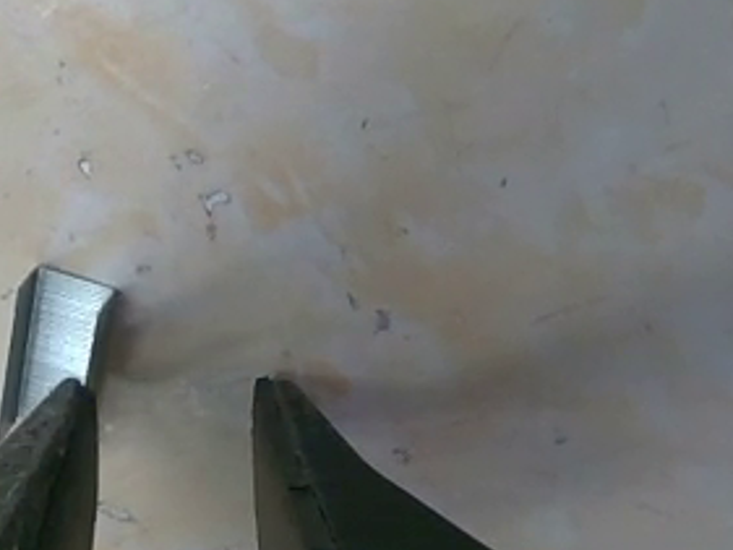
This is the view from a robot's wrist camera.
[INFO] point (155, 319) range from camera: 14.8 centimeters.
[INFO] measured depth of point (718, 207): 13.2 centimeters.
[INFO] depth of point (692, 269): 13.6 centimeters.
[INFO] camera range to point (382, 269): 14.1 centimeters.
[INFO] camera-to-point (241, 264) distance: 14.3 centimeters.
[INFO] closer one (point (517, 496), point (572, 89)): Point (572, 89).
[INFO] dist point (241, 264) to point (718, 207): 6.1 centimeters.
